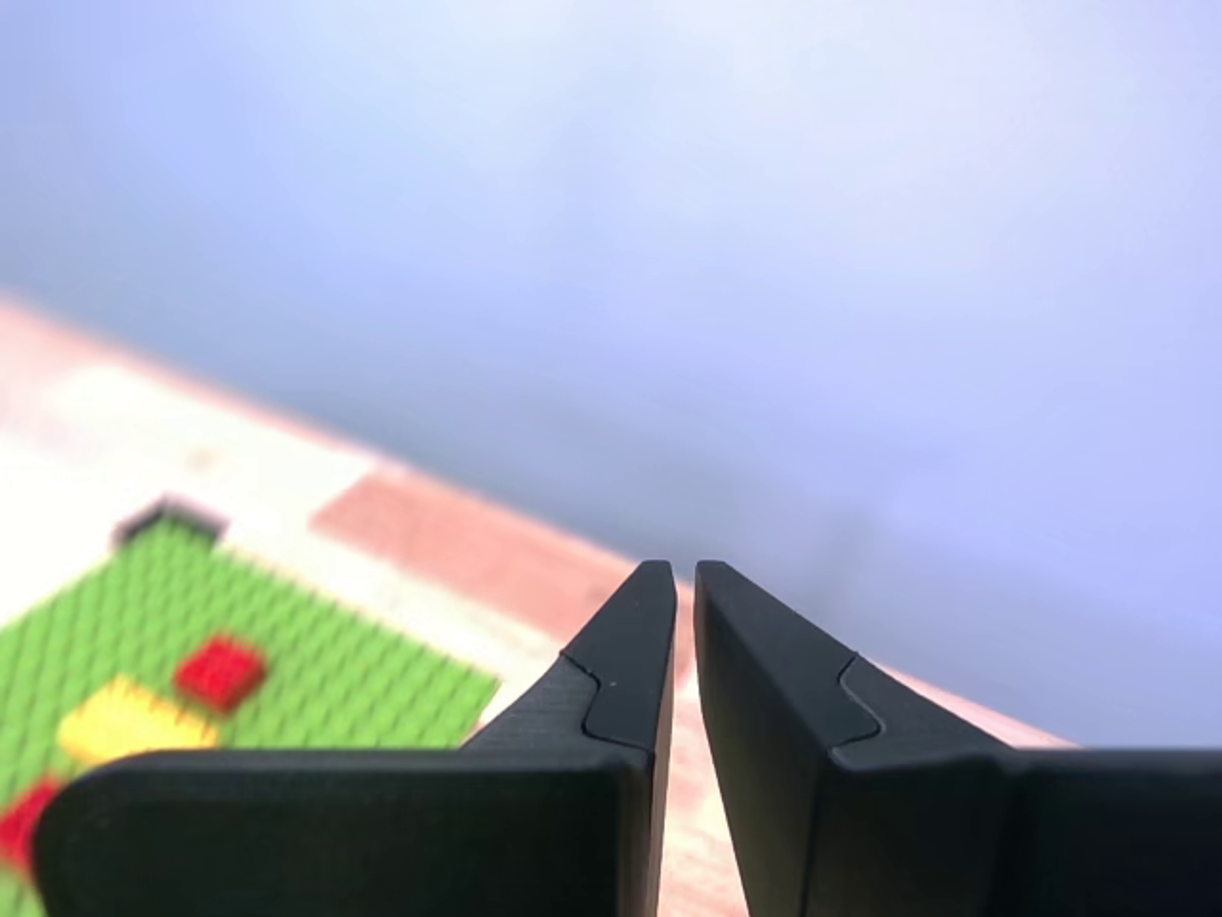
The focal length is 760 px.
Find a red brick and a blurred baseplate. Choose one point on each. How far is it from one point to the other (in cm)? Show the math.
Red brick: pixel (220, 671), depth ~ 39.7 cm
Blurred baseplate: pixel (327, 660), depth ~ 43.6 cm
Offset across the image ~ 4.2 cm
Depth offset = 43.6 - 39.7 = 3.9 cm
Distance = sqrt(offset across the image**2 + depth offset**2) = sqrt(4.2**2 + 3.9**2) = 5.7 cm
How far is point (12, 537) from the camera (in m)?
0.477
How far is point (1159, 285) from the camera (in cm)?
78.8
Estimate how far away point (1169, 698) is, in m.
1.001
